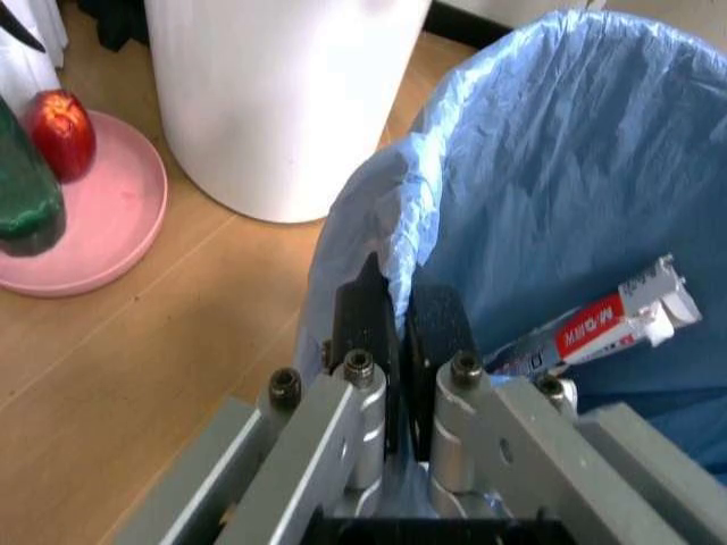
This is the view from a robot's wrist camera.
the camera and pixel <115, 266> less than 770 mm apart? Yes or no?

Yes.

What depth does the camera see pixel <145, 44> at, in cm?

60.8 cm.

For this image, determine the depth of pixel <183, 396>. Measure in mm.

414 mm.

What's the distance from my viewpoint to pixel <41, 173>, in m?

0.388 m.

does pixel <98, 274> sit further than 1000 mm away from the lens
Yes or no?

No.

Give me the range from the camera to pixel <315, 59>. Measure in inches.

15.0 in.

